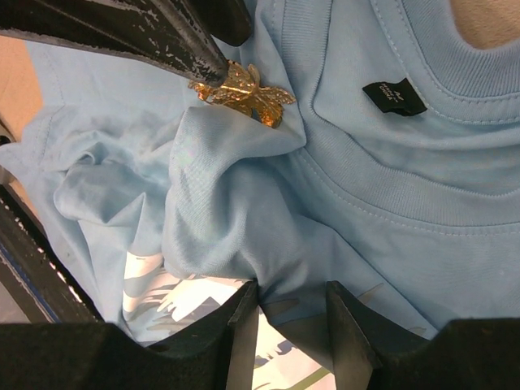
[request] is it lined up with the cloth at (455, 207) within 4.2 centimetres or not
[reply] no
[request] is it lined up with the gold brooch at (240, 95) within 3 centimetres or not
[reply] no
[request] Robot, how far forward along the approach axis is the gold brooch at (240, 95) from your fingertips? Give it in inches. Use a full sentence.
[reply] In the pointing direction, the distance still to close between the jaws and the gold brooch at (240, 95) is 2.0 inches.
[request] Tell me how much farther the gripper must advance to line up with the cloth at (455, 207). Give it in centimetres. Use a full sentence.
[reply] Moving straight along its axis, the tool tip reaches the level of the cloth at (455, 207) after 1.2 centimetres.
